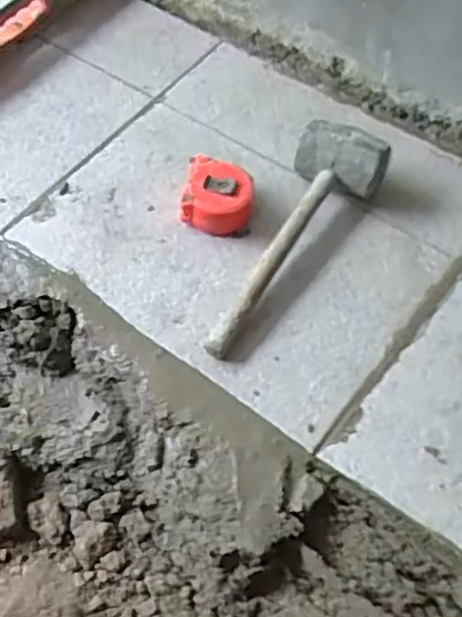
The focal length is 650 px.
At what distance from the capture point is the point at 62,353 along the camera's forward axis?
65.6cm

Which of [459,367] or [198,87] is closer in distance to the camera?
[459,367]

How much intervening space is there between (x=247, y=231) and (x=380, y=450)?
27.4 cm

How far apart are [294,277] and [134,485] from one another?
0.27 metres

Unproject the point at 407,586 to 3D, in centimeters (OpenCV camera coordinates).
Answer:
(14.8, 23.7, 55.1)

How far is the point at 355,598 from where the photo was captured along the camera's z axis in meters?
0.55

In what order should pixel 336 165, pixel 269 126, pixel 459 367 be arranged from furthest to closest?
pixel 269 126
pixel 336 165
pixel 459 367

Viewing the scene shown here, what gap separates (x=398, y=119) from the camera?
835mm

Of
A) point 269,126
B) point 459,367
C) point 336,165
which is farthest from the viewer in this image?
point 269,126

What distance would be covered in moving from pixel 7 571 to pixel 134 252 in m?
0.35

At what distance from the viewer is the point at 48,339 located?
647 millimetres

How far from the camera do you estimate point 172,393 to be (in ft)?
2.01

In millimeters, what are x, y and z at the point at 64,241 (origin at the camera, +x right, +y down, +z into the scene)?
(-184, -71, 706)

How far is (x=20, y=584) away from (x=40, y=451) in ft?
0.42

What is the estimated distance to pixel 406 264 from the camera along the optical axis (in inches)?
28.08

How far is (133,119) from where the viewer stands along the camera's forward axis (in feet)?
2.69

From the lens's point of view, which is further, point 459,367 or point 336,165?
point 336,165

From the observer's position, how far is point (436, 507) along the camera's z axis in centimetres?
57.0

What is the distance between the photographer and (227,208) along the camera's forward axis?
2.295 feet

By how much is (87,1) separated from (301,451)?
693 mm

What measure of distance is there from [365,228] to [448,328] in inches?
5.52

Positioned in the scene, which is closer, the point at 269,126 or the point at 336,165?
the point at 336,165

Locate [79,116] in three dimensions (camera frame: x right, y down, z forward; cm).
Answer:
(-19.2, -23.4, 82.1)
